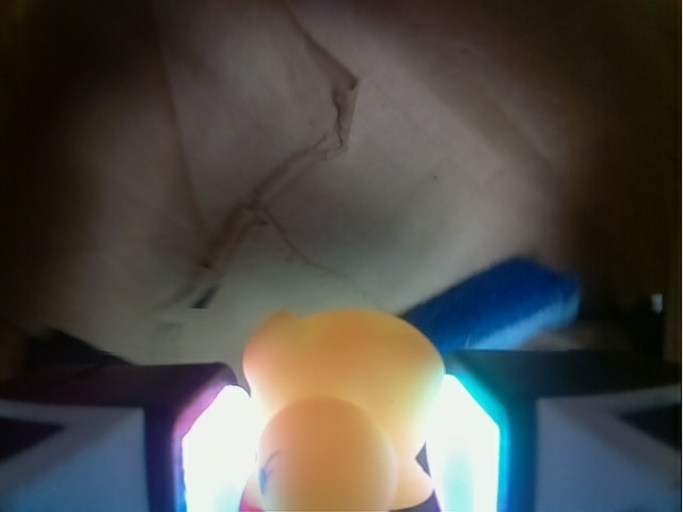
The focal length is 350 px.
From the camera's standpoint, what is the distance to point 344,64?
0.107m

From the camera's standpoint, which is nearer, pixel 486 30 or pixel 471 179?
pixel 486 30

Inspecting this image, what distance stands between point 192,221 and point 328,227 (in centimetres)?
4.8

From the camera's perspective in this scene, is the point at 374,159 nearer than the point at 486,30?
No

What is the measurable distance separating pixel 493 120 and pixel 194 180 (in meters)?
0.102

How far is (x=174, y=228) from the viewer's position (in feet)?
0.406

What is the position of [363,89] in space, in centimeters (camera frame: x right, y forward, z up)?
(1.2, 11.1, 5.5)

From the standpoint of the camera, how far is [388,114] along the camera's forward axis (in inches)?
4.52

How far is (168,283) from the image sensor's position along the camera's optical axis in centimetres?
13.1

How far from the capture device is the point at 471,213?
0.431 ft

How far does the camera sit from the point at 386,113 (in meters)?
0.115

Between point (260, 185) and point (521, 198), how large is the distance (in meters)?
0.095

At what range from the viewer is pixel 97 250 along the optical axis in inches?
4.87

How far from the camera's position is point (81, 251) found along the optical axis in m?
0.123

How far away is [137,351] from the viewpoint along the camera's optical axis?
14.1 cm

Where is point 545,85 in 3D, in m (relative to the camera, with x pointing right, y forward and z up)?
(0.067, 0.101, 0.053)

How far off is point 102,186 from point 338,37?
0.091m

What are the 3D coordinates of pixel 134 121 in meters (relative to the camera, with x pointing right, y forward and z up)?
(-0.061, 0.109, 0.045)

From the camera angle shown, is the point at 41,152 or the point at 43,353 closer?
the point at 41,152

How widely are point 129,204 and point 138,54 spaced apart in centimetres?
4.8

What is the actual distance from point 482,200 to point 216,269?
0.103 m
